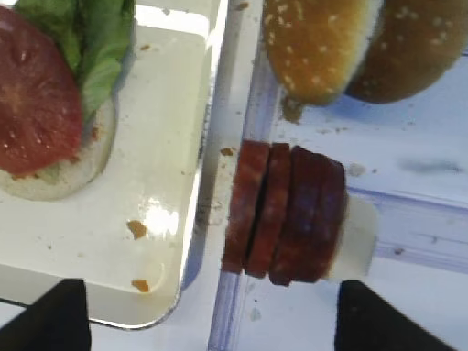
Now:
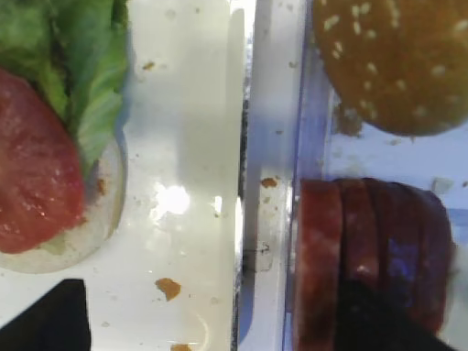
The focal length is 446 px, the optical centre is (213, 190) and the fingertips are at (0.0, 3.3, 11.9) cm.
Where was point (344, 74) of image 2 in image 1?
[275, 56]
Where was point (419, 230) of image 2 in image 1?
[321, 178]
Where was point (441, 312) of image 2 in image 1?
[333, 242]
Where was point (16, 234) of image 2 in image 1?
[22, 157]
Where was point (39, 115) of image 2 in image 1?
[57, 66]
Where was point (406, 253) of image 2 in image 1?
[309, 191]
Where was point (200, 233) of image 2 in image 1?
[168, 186]
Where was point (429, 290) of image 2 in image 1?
[323, 221]
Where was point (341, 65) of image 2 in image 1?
[273, 50]
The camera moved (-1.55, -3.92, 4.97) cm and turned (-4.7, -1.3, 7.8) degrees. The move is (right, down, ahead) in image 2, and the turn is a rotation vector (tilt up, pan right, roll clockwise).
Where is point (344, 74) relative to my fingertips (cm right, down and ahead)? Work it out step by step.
In image 1: (275, 56)
Lens distortion: small
Without the rotation = (275, 56) rotated by (4.7, 1.3, -7.8) degrees = (265, 6)
Parallax in x = 265 - 344 = -79 px
Pixels from centre = 265 - 213 = 52 px
Depth = (focal length × move right - pixels from centre × move ahead) / parallax = (446 × (-1.55) - 52 × 4.97) / (-79) = (-691.3 - 258.44) / (-79) = -949.74 / (-79) = 12.0 cm
Right of the camera = (x - centre x) × depth / focal length = (344 - 213) × 12.0 / 446 = 3.5 cm
Down from the camera = (y - centre y) × depth / focal length = (74 - 190) × 12.0 / 446 = -3.1 cm
Offset = (right, down, depth) - fingertips = (3.5, -3.1, 12.0) - (0.0, 3.3, 11.9) = (3.5, -6.4, 0.1) cm
Is that point where the fingertips would close? no
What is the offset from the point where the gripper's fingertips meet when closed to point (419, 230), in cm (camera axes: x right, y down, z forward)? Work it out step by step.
In image 1: (321, 178)
Lens distortion: small
Without the rotation = (321, 178) rotated by (4.7, 1.3, -7.8) degrees = (327, 126)
Parallax in y = 126 - 230 = -104 px
Pixels from centre = 126 - 190 = -64 px
Depth = (focal length × move down - pixels from centre × move ahead) / parallax = (446 × (-3.92) - (-64) × 4.97) / (-104) = (-1748.32 - (-318.08)) / (-104) = -1430.24 / (-104) = 13.8 cm
Right of the camera = (x - centre x) × depth / focal length = (419 - 213) × 13.8 / 446 = 6.4 cm
Down from the camera = (y - centre y) × depth / focal length = (230 - 190) × 13.8 / 446 = 1.2 cm
Offset = (right, down, depth) - fingertips = (6.4, 1.2, 13.8) - (0.0, 3.3, 11.9) = (6.4, -2.1, 1.9) cm
Is that point where the fingertips would close? no
